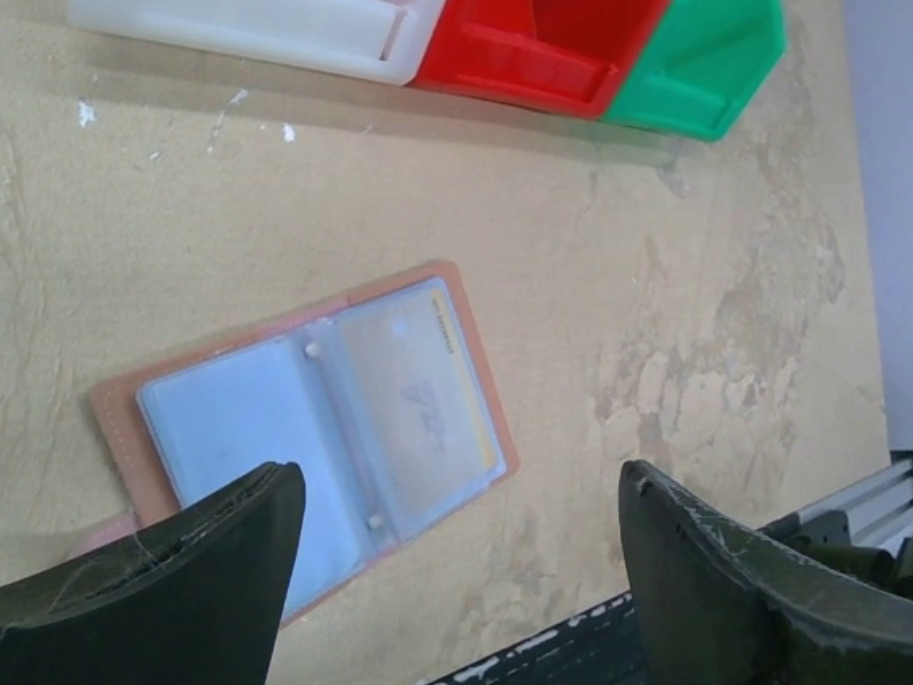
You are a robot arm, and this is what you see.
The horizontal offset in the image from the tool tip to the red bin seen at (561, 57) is 3.9 centimeters to the right.
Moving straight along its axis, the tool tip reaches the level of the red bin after 22.8 centimeters.
